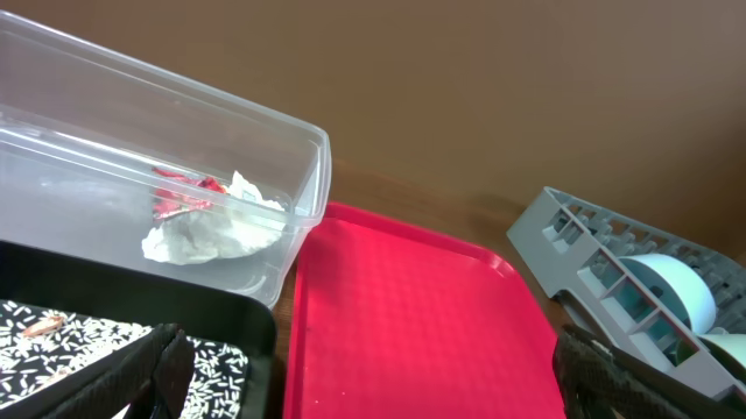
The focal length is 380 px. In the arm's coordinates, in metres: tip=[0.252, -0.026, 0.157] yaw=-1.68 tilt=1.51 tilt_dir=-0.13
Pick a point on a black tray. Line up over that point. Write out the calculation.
Black tray: pixel (55, 281)
Where the gripper would land: below the image
Offset right in the image ≈ -0.151 m
Offset up in the image ≈ 0.115 m
Image right, in the arm's axes = (cos(yaw), sin(yaw)) = (cos(-1.68), sin(-1.68)) = (-0.109, -0.994)
Image up, in the arm's axes = (-sin(yaw), cos(yaw)) = (0.994, -0.109)
Move = offset right × image right + offset up × image up = -0.151 × (-0.109, -0.994) + 0.115 × (0.994, -0.109) = (0.131, 0.138) m
Target = tip + move = (0.252, -0.026) + (0.131, 0.138) = (0.383, 0.112) m
Distance to move = √(0.131² + 0.138²) = 0.190 m
Lined up already (within 0.02 m)? 0.190 ≥ 0.02, so no
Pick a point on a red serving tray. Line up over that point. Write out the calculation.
Red serving tray: pixel (423, 339)
Where the gripper would land: below the image
Offset right in the image ≈ 0.123 m
Offset up in the image ≈ 0.180 m
Image right, in the arm's axes = (cos(yaw), sin(yaw)) = (cos(-1.68), sin(-1.68)) = (-0.109, -0.994)
Image up, in the arm's axes = (-sin(yaw), cos(yaw)) = (0.994, -0.109)
Move = offset right × image right + offset up × image up = 0.123 × (-0.109, -0.994) + 0.180 × (0.994, -0.109) = (0.166, -0.142) m
Target = tip + move = (0.252, -0.026) + (0.166, -0.142) = (0.418, -0.168) m
Distance to move = √(0.166² + (-0.142)²) = 0.218 m
Lined up already (within 0.02 m)? 0.218 ≥ 0.02, so no
